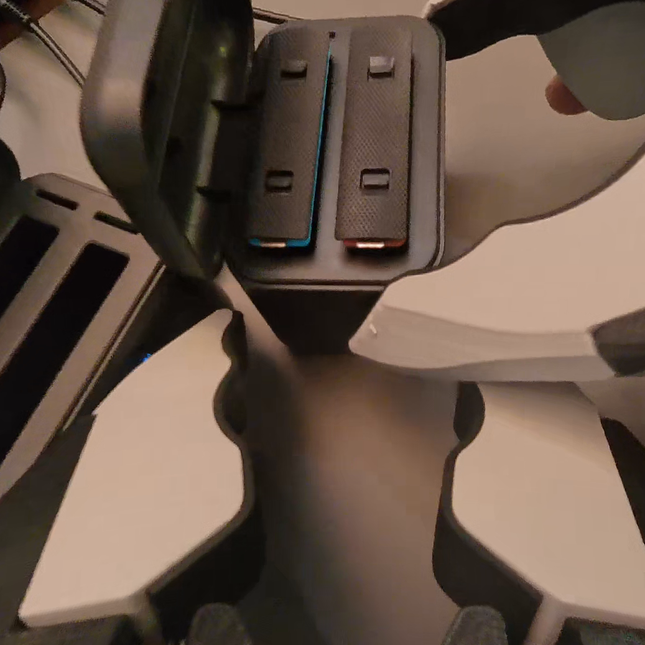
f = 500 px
the charger near (343,155) range from camera	4.3 inches.
Euclidean distance pixel (613,139) to the charger near (343,155)	4.3 inches.
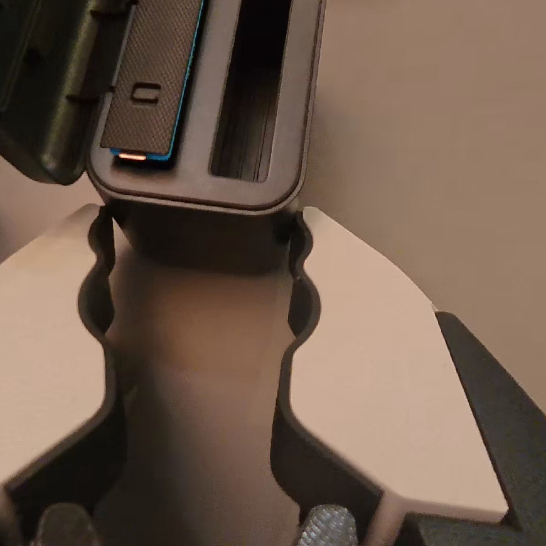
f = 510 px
the black charger near (209,194) range from camera	4.0 inches.
Euclidean distance the black charger near (209,194) to pixel (309,248)	1.0 inches.
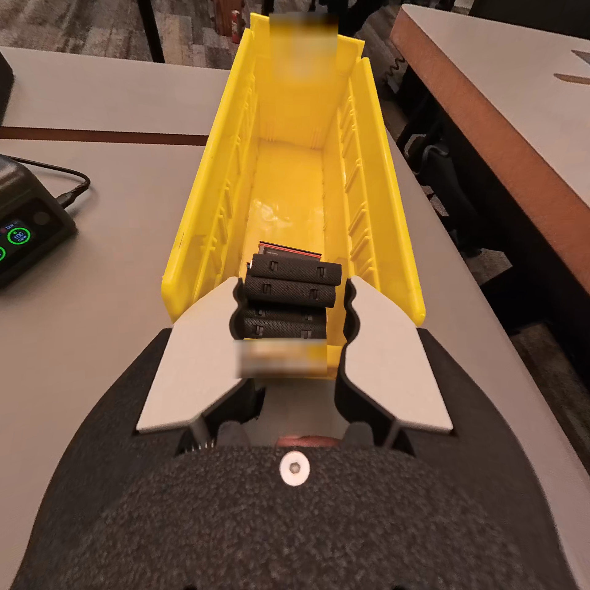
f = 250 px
the bin near (204,204) range from camera	4.8 inches.
Euclidean distance pixel (340,151) to the bin near (204,204)	6.8 inches.
